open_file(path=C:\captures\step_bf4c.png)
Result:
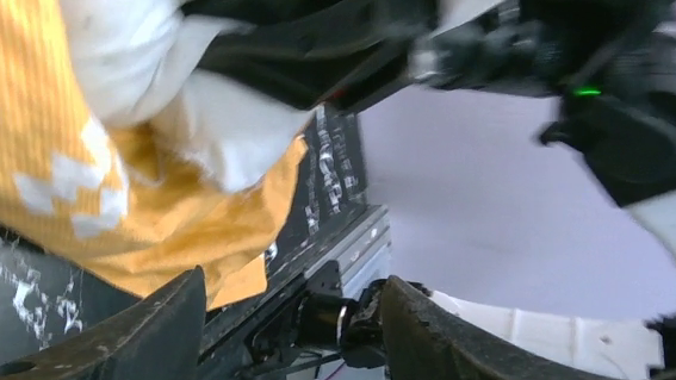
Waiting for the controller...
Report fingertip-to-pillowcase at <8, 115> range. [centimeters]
The pillowcase at <8, 115> is 12 cm away.

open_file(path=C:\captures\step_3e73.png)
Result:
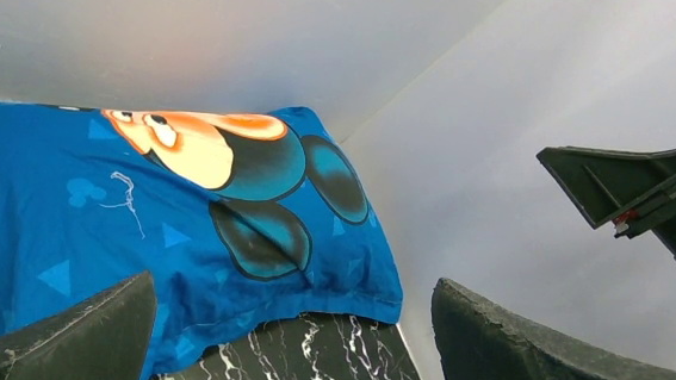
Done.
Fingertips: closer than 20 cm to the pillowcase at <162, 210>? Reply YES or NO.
NO

